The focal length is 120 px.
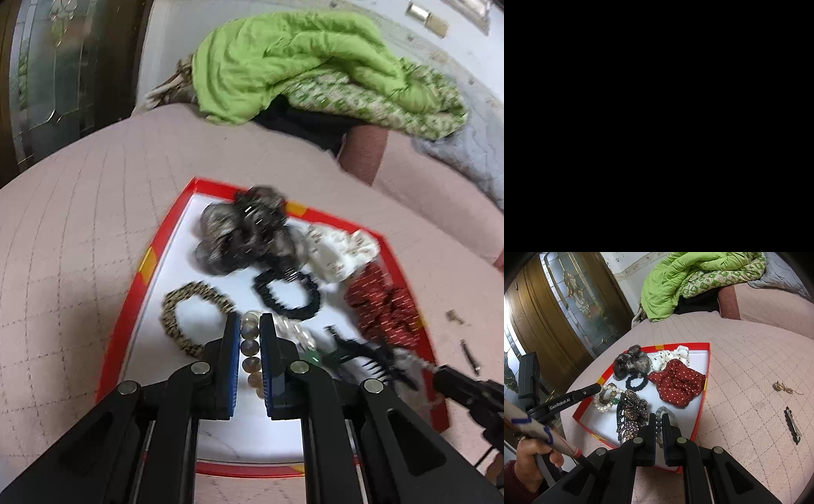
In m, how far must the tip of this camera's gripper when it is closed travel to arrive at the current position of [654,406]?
0.07

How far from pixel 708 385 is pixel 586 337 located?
97.4 centimetres

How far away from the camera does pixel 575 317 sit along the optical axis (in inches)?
26.11

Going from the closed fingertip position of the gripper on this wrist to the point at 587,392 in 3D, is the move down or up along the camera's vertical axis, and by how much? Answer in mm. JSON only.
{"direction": "up", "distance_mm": 24}

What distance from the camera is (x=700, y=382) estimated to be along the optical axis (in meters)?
0.17

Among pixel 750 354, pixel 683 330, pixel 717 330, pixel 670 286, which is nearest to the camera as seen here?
pixel 750 354

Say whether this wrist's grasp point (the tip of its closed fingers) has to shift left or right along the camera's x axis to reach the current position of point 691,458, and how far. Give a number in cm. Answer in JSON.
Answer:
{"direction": "right", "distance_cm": 2.0}

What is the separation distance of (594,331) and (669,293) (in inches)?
26.94

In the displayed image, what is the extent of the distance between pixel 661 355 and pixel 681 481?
0.23 metres

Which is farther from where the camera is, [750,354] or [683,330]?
[683,330]

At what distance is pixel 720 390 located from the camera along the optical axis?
18.4cm

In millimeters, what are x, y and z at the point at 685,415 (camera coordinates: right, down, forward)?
(43, 45, 169)

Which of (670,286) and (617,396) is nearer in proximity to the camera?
(617,396)

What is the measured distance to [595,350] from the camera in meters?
0.89

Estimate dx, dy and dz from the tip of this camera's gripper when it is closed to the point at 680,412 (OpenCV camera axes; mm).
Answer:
(35, 5, 47)

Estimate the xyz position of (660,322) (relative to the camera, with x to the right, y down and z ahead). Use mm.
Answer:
(19, -330, 562)

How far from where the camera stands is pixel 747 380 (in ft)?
0.57

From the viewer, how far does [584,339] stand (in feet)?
2.58

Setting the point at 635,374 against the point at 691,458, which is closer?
the point at 691,458

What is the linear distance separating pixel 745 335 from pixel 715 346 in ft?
0.43

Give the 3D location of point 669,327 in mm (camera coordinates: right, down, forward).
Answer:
(56, -251, 473)

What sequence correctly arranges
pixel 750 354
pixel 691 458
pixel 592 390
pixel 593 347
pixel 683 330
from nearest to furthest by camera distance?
pixel 691 458
pixel 592 390
pixel 750 354
pixel 683 330
pixel 593 347

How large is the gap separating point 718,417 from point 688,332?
12.73 inches

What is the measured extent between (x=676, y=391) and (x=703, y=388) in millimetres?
41

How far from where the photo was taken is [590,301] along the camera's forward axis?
0.70 m

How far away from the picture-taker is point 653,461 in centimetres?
6.8

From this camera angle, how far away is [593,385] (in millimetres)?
199
